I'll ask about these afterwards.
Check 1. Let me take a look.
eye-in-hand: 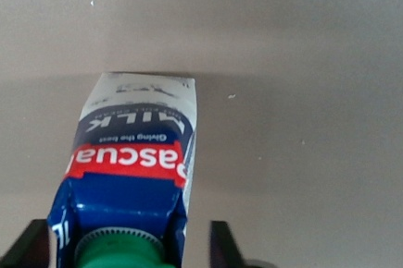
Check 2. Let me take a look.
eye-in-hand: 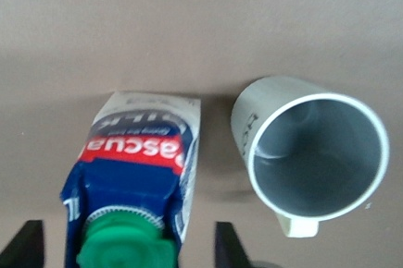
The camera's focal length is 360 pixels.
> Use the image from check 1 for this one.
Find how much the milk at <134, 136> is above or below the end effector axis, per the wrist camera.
up 2.1 inches
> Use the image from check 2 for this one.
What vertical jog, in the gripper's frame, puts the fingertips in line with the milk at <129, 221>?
up 1.1 inches
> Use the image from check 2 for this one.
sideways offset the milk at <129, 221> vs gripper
right 0.1 inches
